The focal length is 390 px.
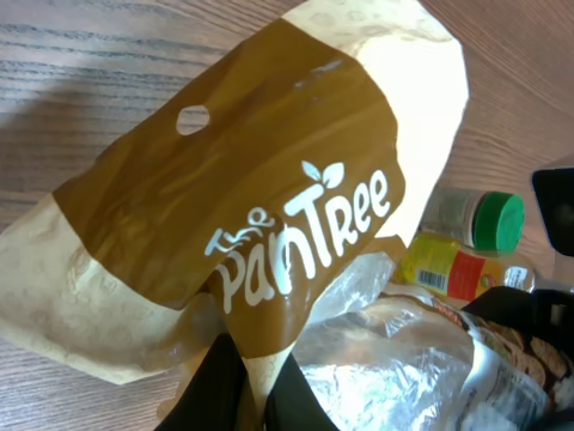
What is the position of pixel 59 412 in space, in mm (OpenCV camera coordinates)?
(-141, 122, 227)

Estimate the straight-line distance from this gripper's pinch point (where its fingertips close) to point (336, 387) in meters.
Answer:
0.03

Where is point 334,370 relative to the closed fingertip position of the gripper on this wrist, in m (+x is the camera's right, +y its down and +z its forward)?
(0.023, 0.008, 0.012)

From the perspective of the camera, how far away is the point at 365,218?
0.291ft

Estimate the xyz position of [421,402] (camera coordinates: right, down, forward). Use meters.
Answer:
(0.040, 0.056, 0.119)

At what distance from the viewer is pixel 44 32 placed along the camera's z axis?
0.19m

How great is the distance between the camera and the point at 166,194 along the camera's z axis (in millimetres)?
84

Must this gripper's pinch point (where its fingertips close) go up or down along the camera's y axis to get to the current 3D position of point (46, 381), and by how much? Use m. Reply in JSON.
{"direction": "down", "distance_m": 0.066}

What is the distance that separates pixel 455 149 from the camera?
1.617 ft

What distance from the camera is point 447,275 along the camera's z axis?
1.218 ft

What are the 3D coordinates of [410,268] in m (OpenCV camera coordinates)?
(0.122, 0.053, 0.399)

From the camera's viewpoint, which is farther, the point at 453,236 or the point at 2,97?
the point at 453,236

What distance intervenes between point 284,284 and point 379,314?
0.205 feet

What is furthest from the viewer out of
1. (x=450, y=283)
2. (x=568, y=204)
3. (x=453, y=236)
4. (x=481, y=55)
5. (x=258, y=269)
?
(x=481, y=55)

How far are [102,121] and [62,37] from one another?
0.05 meters

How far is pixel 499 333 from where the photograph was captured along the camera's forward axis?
155 mm

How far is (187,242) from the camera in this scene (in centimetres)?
8.1

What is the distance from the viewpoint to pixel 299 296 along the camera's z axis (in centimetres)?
7.6

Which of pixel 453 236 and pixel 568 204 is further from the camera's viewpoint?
pixel 453 236

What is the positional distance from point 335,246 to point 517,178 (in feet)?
2.15

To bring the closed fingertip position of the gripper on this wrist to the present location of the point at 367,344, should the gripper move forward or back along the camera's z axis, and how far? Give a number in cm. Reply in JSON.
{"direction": "forward", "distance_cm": 2.2}

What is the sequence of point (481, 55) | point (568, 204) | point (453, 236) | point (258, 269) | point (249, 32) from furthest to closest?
1. point (481, 55)
2. point (453, 236)
3. point (249, 32)
4. point (568, 204)
5. point (258, 269)

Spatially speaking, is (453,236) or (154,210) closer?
(154,210)

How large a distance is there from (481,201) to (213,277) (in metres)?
0.40

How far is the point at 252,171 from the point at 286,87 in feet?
0.07

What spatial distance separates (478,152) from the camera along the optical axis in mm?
537

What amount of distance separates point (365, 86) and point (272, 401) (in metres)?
0.07
